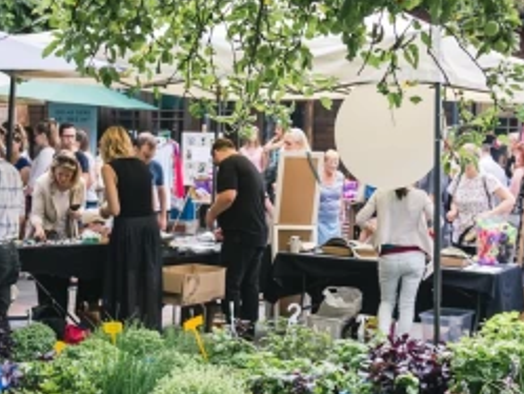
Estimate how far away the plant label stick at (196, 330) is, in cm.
666.8
